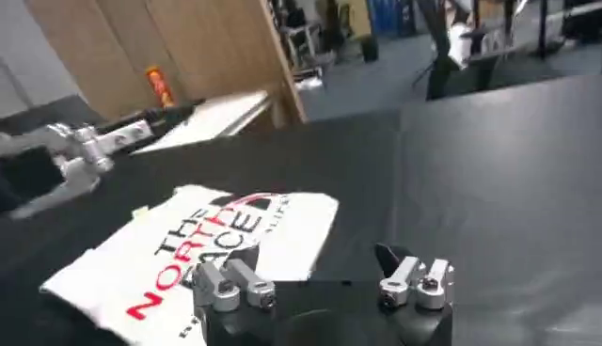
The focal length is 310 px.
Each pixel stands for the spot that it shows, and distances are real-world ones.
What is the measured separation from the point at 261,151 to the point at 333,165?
0.20 m

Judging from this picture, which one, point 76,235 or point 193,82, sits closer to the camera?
point 76,235

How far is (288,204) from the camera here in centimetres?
40.4

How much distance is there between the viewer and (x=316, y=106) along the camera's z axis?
3814mm

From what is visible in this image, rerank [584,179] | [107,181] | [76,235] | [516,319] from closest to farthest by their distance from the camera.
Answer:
[516,319] < [584,179] < [76,235] < [107,181]

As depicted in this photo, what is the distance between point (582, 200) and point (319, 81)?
15.133 feet

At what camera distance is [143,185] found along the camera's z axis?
2.132 feet

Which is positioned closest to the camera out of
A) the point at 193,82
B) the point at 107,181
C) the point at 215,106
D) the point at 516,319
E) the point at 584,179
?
the point at 516,319

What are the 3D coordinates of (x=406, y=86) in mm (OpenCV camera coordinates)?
(1179, -1028, 3480)

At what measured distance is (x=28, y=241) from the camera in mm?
559

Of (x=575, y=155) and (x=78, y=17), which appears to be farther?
(x=78, y=17)

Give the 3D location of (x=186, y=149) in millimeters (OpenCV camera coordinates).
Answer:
(-302, -71, 792)

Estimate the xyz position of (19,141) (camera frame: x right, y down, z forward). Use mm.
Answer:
(-171, -21, 182)

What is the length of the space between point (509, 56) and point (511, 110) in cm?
102.7

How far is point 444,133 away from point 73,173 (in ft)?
1.46

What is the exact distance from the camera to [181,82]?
63.15 inches

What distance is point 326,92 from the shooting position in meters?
4.28

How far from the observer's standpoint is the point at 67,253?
47.7 centimetres

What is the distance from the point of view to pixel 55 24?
5.979ft

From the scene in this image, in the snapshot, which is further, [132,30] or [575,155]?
[132,30]

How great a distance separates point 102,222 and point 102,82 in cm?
182.8

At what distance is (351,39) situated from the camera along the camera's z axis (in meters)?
6.09

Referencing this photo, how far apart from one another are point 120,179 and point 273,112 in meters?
0.72
